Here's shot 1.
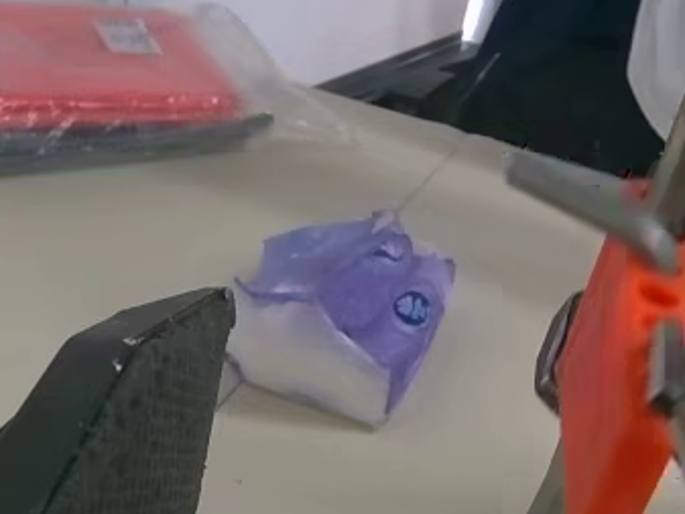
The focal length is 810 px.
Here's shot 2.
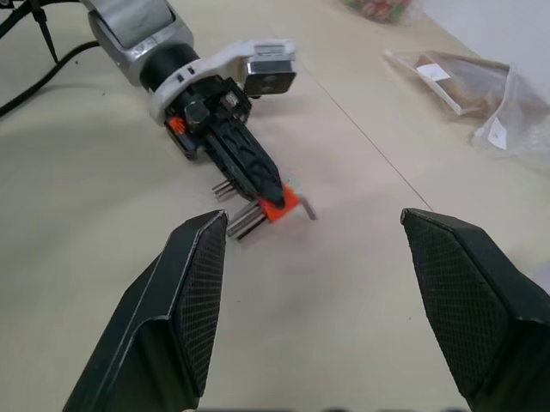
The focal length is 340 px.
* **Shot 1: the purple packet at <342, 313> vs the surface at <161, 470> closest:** the surface at <161, 470>
